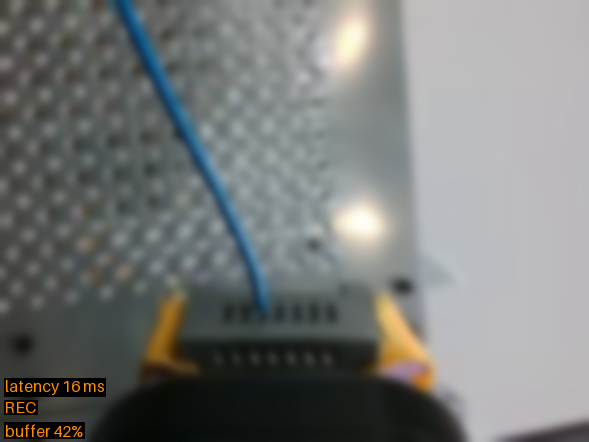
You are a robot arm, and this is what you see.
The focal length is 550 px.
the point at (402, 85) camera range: 36.7 centimetres.
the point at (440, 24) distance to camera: 39.4 centimetres.
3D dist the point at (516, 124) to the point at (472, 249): 9.6 centimetres.
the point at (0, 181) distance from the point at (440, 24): 30.5 centimetres.
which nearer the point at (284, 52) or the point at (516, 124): The point at (284, 52).
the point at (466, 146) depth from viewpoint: 40.6 centimetres.
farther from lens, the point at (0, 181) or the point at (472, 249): The point at (472, 249).
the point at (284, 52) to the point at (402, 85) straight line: 8.0 centimetres.
